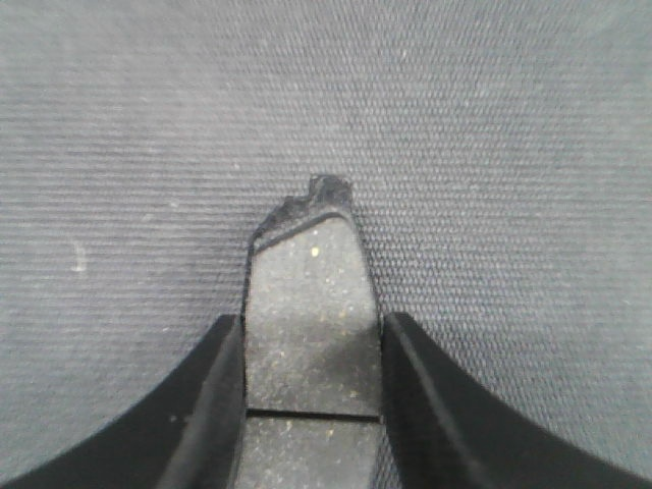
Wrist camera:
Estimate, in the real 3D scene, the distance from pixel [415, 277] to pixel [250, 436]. 6.9 centimeters
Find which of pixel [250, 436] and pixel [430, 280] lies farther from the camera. pixel [430, 280]
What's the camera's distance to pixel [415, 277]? 15.5 centimeters
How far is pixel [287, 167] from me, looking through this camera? 15.7 centimeters
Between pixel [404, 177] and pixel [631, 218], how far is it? 7.0 centimeters
